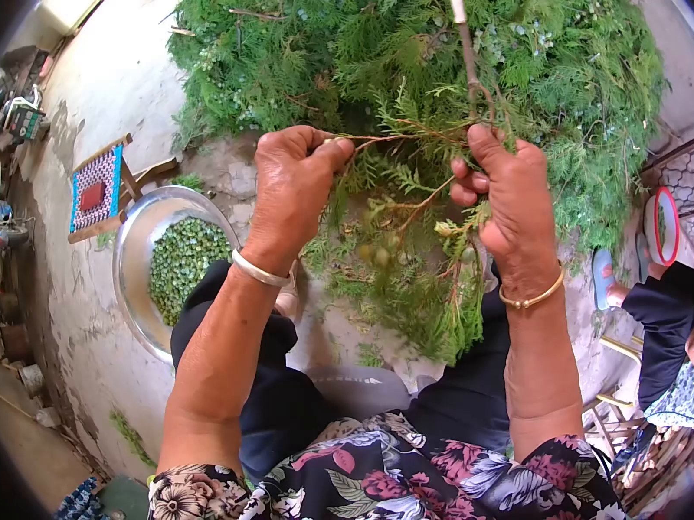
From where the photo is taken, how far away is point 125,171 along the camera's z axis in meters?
0.535

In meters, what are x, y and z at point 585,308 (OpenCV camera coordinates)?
(0.833, 0.184, 0.645)

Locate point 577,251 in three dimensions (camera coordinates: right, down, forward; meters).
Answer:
(0.770, -0.021, 0.646)

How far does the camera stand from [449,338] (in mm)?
275

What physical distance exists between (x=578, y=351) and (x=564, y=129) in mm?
792

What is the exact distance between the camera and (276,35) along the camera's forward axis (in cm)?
40.7

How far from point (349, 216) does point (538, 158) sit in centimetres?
54.1

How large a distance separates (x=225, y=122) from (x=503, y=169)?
31.20 inches

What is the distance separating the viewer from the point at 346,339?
688 mm

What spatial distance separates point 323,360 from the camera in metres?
0.698

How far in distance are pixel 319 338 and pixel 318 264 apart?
0.653ft

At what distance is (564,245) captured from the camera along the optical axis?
0.657 meters

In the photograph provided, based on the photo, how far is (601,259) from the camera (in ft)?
1.950

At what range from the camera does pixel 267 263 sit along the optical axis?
19.2 centimetres

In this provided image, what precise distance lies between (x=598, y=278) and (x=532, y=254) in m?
0.865

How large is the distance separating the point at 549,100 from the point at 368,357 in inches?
30.16

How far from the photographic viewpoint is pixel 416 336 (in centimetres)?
32.0

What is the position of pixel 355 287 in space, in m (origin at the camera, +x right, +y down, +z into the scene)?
(0.021, 0.072, 0.683)
